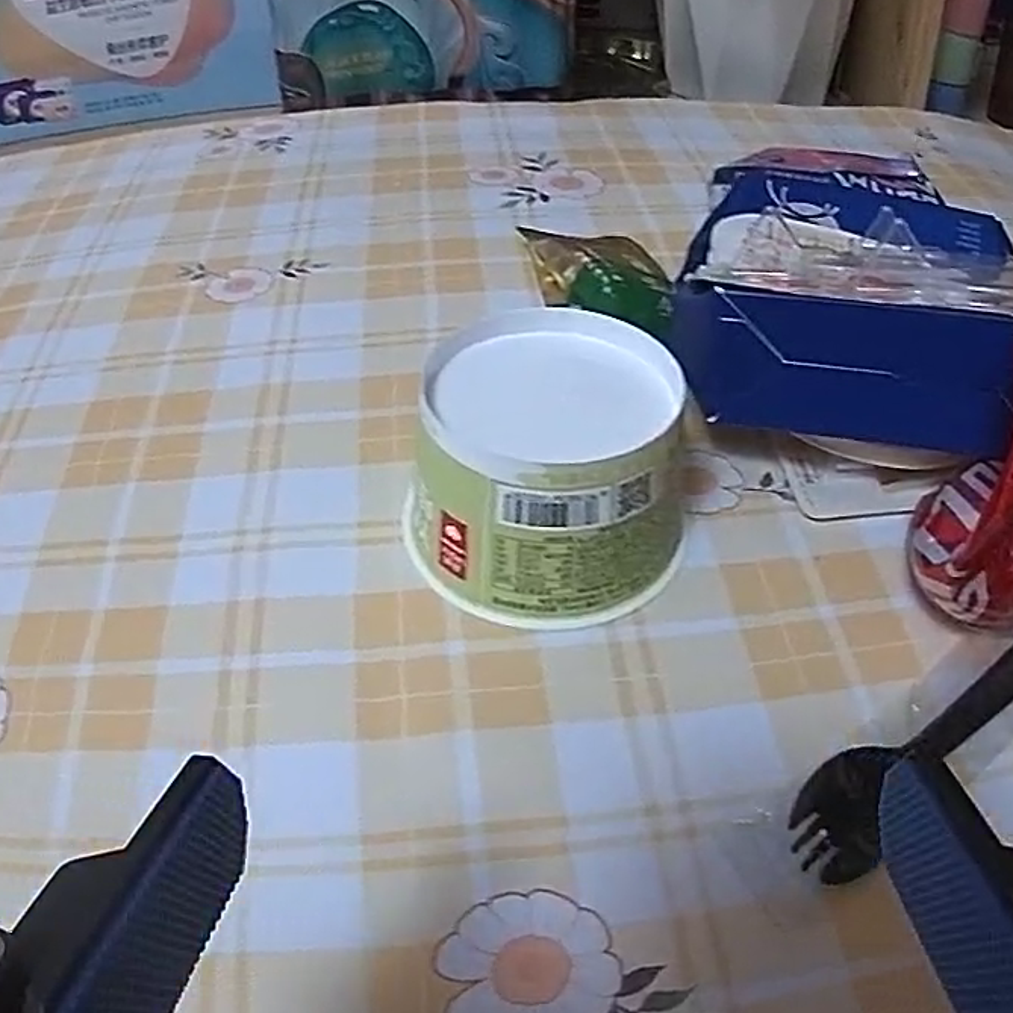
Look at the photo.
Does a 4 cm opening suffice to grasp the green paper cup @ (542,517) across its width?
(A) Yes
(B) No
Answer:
(B) No
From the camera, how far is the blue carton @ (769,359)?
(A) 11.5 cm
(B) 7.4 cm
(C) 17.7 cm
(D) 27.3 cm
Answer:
(D) 27.3 cm
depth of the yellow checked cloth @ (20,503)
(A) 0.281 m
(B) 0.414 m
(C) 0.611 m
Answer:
(A) 0.281 m
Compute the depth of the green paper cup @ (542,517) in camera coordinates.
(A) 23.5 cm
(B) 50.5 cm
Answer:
(A) 23.5 cm
